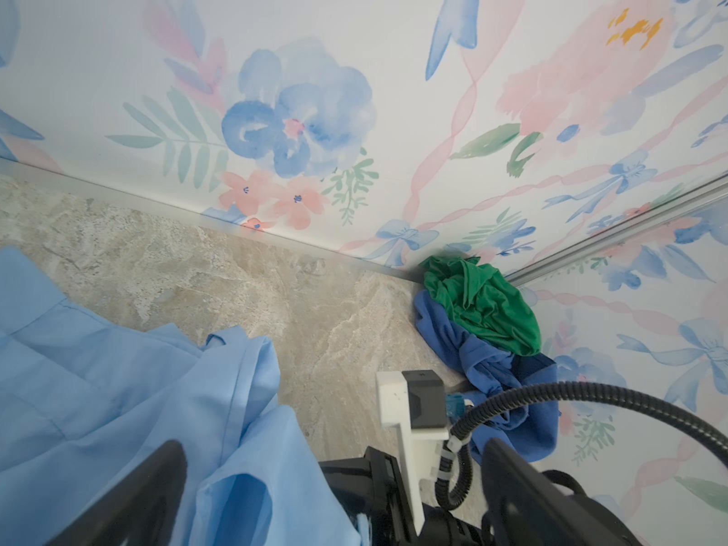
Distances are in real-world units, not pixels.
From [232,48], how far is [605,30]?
0.362 meters

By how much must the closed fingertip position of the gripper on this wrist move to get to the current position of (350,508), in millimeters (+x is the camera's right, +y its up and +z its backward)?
(0, -97, -113)

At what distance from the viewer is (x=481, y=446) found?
508 millimetres

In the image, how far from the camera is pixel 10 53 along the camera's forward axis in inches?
7.36

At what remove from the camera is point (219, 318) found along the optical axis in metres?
0.305

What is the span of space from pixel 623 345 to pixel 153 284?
95.7 cm

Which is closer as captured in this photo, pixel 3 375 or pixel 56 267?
pixel 3 375

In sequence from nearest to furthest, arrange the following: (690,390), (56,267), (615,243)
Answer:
(56,267) → (690,390) → (615,243)

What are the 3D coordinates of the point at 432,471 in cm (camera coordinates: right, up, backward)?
(4.7, -13.1, -21.9)

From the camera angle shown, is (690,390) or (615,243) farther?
(615,243)

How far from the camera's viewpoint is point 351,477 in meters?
0.217

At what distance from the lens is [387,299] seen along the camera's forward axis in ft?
1.850

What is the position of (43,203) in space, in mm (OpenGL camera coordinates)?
(-269, 55, -231)

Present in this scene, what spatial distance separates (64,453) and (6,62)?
25.0cm

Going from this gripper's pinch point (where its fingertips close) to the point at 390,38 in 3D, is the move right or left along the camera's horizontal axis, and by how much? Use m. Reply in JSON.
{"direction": "right", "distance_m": 0.031}

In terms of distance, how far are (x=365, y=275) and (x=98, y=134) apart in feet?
1.289

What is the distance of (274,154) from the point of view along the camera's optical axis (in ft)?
1.072

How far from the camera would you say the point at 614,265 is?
808 millimetres

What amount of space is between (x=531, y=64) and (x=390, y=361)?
1.285 ft

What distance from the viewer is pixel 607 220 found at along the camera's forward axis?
30.34 inches

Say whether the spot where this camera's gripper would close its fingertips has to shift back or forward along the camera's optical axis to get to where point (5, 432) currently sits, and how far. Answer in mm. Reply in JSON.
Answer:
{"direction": "forward", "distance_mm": 76}

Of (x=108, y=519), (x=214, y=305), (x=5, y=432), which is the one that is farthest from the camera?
(x=214, y=305)

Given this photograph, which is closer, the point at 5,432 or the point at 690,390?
the point at 5,432

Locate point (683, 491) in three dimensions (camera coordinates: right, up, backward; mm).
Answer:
(648, -417, -684)

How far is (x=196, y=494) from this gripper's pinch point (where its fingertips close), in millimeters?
114

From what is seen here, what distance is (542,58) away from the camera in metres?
0.338

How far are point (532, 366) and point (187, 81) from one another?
2.483ft
